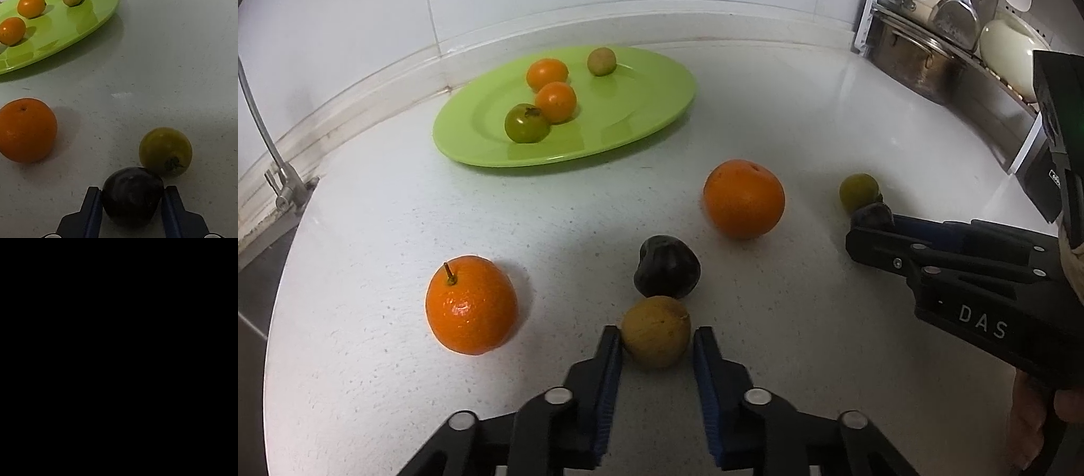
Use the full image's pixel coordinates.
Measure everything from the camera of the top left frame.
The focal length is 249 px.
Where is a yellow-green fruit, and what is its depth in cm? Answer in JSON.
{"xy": [165, 151], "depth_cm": 12.0}
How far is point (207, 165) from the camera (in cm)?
13.9
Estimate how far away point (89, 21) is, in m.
0.233
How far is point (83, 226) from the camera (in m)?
0.086
